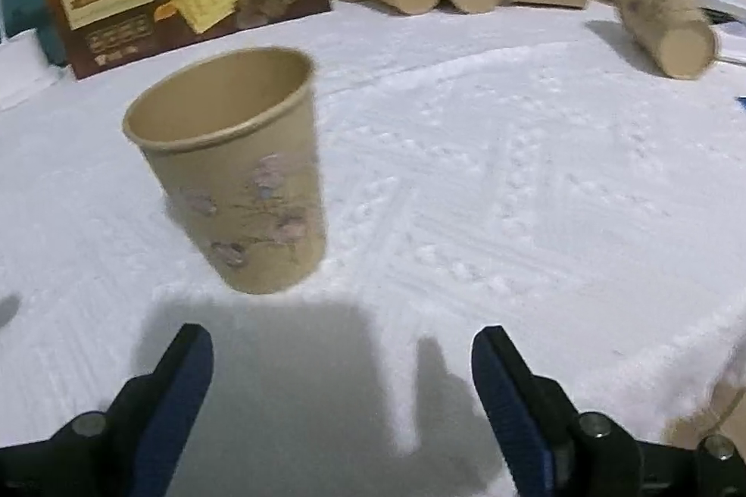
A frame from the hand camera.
The length of the cup seen at 225,133 is what? Give it in cm. A rough figure will do. Don't use digits. -> Ten centimetres.
2 centimetres wide hole, the cup seen at 225,133 pass or not
Reply YES or NO. -> NO.
